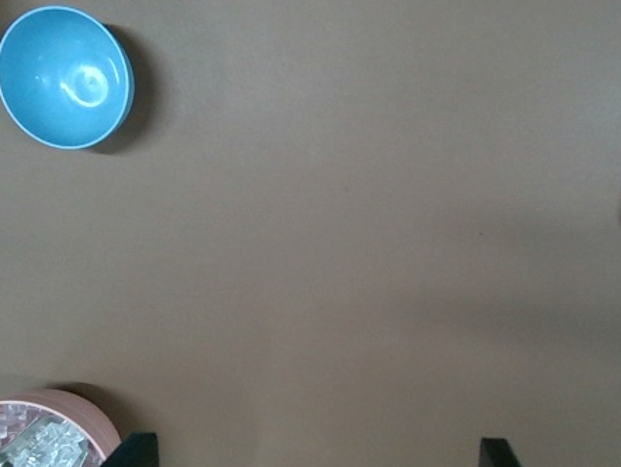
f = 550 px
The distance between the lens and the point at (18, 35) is 22.5 inches.
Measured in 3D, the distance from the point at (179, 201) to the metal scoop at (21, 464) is 14.0 inches.
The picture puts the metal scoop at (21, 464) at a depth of 25.3 inches.
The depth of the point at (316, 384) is 25.4 inches.
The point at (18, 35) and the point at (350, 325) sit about 17.9 inches from each other.
